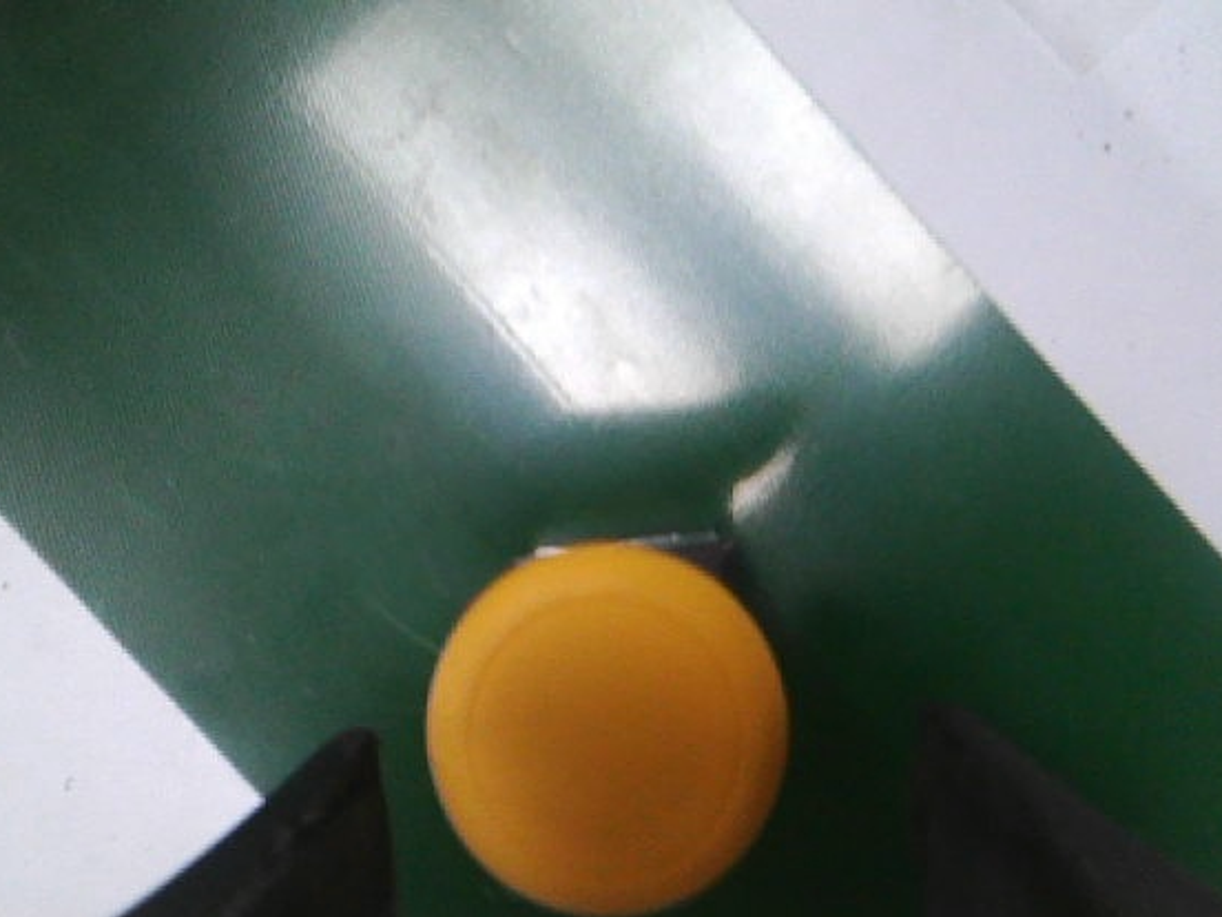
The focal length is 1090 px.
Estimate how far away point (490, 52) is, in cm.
18.8
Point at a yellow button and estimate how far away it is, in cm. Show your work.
Pixel: (607, 703)
Edges: (607, 545), (607, 915)
Span in pixels = 915 − 545 = 370 px
Physical span ≈ 4.0 cm
Distance = focal length × physical span / span in pixels = 1090 × 4.0 / 370 = 11.8 cm
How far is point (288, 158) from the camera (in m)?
0.190
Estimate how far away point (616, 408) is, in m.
0.189
